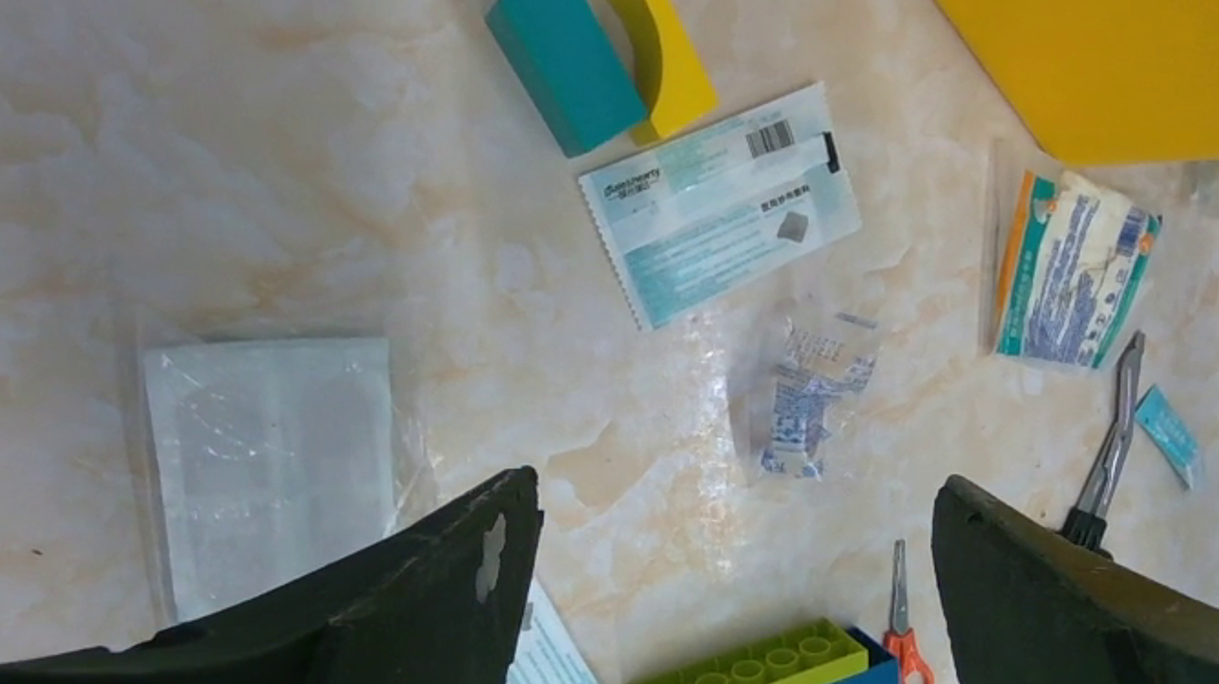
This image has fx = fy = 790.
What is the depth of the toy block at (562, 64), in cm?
25.5
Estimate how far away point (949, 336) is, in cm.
35.6
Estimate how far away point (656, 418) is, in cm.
30.1
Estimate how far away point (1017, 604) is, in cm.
10.4
